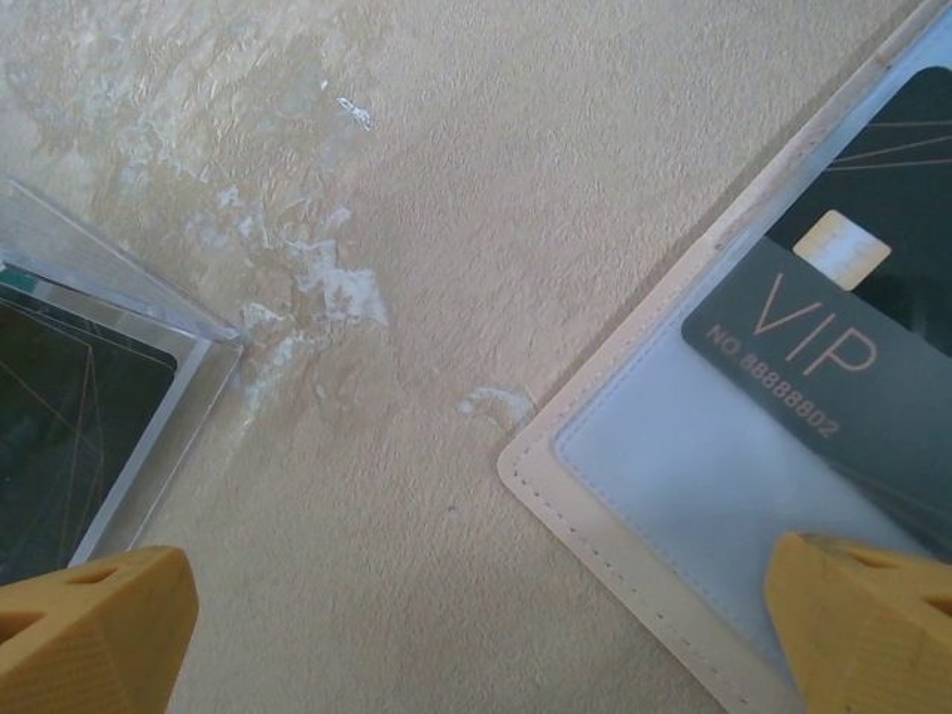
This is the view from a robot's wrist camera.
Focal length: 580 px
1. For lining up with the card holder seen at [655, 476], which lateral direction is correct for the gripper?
Right
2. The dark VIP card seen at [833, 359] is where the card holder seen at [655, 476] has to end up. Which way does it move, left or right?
Right
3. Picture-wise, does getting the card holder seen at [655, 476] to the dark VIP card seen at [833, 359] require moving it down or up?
Up
